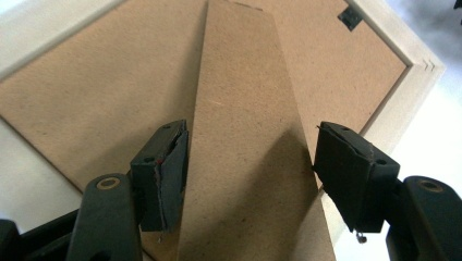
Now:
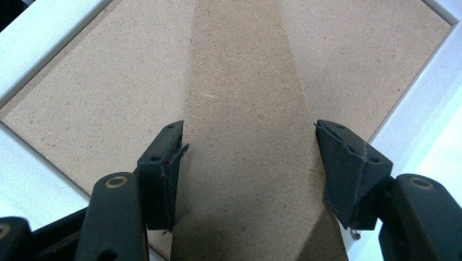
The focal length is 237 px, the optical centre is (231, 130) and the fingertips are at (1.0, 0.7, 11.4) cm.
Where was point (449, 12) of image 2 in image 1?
[407, 56]
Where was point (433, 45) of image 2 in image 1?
[394, 80]
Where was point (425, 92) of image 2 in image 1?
[390, 117]
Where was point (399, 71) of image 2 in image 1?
[370, 97]
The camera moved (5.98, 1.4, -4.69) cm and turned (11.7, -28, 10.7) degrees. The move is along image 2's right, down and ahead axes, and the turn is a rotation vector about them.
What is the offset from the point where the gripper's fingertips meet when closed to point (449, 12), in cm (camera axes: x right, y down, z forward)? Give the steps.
Match in image 1: (407, 56)
Lens distortion: small
With the camera's turn undone = (407, 56) rotated by (-11.7, 28, -10.7) degrees = (655, 6)
Disparity in x = 655 − 449 = 206 px
Pixels from centre = 655 − 231 = 424 px
Depth = (focal length × move right − pixels from centre × move ahead) ÷ disparity = (237 × 5.98 − 424 × (-4.69)) ÷ 206 = (1417.26 − (-1988.56)) ÷ 206 = 3405.82 ÷ 206 = 16.5 cm
Right of the camera = (x − centre x) × depth ÷ focal length = (449 − 231) × 16.5 ÷ 237 = 15.2 cm
Down from the camera = (y − centre y) × depth ÷ focal length = (12 − 130) × 16.5 ÷ 237 = -8.2 cm
From the fingertips = (right, down, depth) − fingertips = (15.2, -8.2, 16.5) − (1.0, 0.7, 11.4) = (14.2, -8.9, 5.1) cm
Is that point where the fingertips would close? no
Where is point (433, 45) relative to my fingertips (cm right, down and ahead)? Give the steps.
Match in image 1: (394, 80)
Lens distortion: small
With the camera's turn undone = (394, 80) rotated by (-11.7, 28, -10.7) degrees = (641, 48)
Disparity in x = 641 − 433 = 208 px
Pixels from centre = 641 − 231 = 410 px
Depth = (focal length × move right − pixels from centre × move ahead) ÷ disparity = (237 × 5.98 − 410 × (-4.69)) ÷ 208 = (1417.26 − (-1922.9)) ÷ 208 = 3340.16 ÷ 208 = 16.1 cm
Right of the camera = (x − centre x) × depth ÷ focal length = (433 − 231) × 16.1 ÷ 237 = 13.7 cm
Down from the camera = (y − centre y) × depth ÷ focal length = (45 − 130) × 16.1 ÷ 237 = -5.8 cm
From the fingertips = (right, down, depth) − fingertips = (13.7, -5.8, 16.1) − (1.0, 0.7, 11.4) = (12.7, -6.5, 4.7) cm
Is that point where the fingertips would close? no
